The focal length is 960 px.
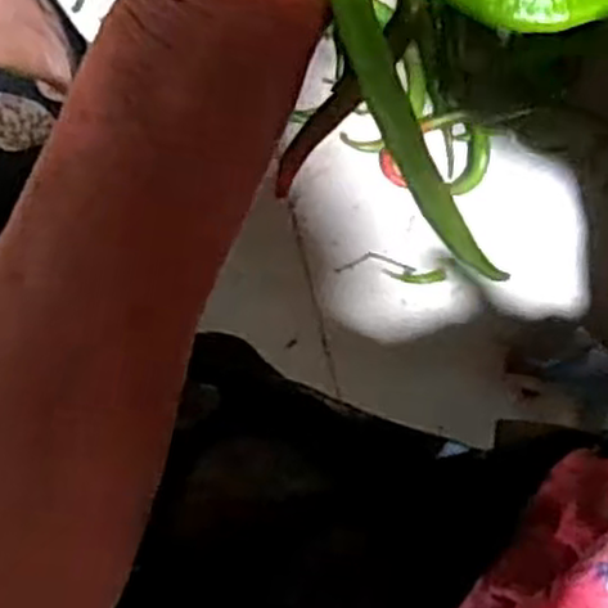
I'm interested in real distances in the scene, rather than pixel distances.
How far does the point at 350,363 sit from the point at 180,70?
1.653 feet

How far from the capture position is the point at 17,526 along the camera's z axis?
0.944ft

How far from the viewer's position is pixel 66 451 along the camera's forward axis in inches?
11.45

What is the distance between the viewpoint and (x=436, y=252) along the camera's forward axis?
2.386ft

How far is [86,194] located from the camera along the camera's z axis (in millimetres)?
271

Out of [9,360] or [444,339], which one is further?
[444,339]

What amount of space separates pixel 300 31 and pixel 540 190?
1.466 ft

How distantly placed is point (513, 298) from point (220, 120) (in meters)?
0.481

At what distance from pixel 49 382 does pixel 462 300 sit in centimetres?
48.7

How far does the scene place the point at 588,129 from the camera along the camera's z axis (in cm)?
68.1

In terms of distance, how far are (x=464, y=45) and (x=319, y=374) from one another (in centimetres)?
27.4

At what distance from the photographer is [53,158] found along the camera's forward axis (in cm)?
27.4

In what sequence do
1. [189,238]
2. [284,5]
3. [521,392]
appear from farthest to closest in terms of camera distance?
1. [521,392]
2. [189,238]
3. [284,5]

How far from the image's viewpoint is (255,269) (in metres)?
0.742

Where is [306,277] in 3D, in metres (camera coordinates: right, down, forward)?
(0.003, -0.022, 0.739)

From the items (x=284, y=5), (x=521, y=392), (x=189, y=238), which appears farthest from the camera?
(x=521, y=392)

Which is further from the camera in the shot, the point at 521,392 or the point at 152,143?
the point at 521,392

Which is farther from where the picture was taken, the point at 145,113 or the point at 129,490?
the point at 129,490

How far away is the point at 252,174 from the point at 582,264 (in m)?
0.461

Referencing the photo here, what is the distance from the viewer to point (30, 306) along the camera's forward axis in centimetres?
27.5

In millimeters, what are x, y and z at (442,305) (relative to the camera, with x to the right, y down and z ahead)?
(106, 0, 730)

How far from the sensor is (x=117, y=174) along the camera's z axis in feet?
0.888

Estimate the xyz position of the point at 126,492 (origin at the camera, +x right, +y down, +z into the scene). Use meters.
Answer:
(-0.053, 0.056, 0.309)
